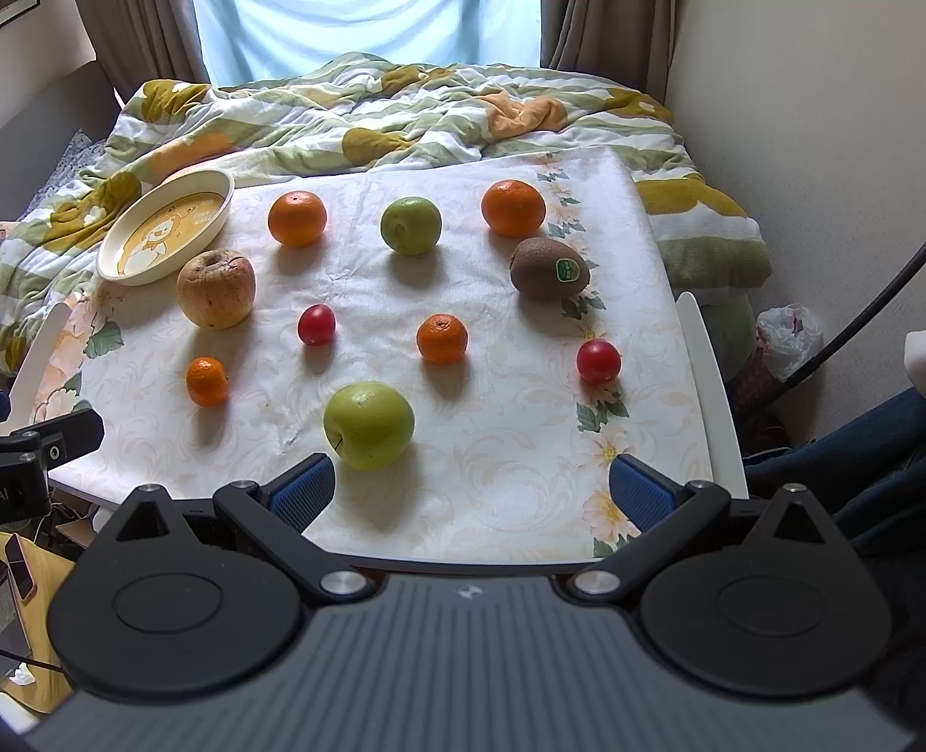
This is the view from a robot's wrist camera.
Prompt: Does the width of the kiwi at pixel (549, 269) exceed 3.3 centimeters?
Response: yep

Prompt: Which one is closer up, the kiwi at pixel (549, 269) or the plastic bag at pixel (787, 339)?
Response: the kiwi

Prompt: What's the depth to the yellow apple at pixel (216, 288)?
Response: about 28.7 centimeters

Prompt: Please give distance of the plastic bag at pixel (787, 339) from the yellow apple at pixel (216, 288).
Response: about 84.1 centimeters

